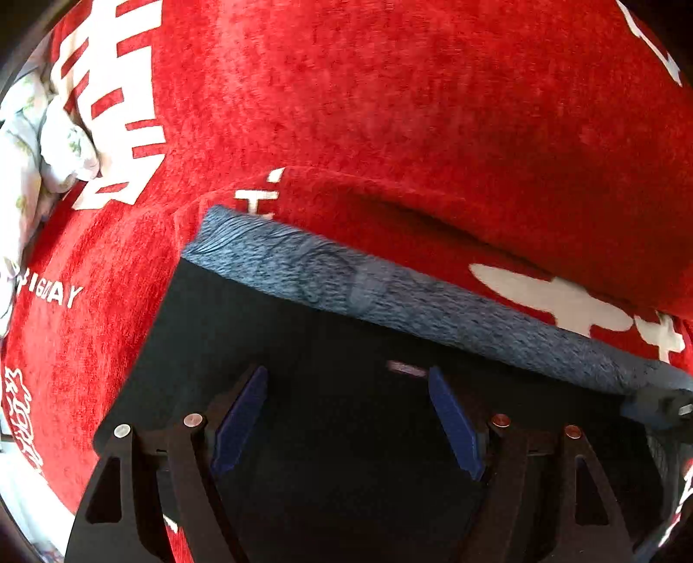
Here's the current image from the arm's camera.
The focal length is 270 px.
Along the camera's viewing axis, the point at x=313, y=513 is 4.0 inches out.
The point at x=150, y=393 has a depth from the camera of 4.9 inches.
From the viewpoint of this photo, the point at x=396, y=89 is 4.8 inches away.
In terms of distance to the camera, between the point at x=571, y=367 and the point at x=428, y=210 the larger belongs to the point at x=428, y=210.
